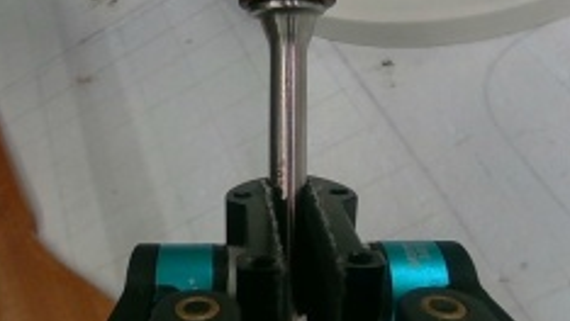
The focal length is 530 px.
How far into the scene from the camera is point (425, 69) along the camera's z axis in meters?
0.193

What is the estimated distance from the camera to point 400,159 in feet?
0.580

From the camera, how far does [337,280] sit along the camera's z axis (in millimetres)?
77

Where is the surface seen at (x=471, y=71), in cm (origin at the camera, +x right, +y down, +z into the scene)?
(6.2, -2.9, 18.7)

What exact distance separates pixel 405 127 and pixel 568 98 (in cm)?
4.8

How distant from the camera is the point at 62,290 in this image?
7.03 inches

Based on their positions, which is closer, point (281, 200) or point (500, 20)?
point (281, 200)

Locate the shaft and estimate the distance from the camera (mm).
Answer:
(283, 105), 109 mm

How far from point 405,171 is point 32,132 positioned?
0.167 meters

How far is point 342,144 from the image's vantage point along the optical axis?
0.610ft

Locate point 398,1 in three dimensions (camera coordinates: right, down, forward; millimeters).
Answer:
(39, -56, 197)

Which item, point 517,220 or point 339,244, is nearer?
point 339,244

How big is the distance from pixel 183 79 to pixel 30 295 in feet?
0.348

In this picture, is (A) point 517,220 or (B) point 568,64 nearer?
(A) point 517,220

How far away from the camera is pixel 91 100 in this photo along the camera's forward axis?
0.234 m

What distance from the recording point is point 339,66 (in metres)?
0.204

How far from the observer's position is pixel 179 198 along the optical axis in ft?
0.634

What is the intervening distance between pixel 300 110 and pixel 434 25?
0.328 feet
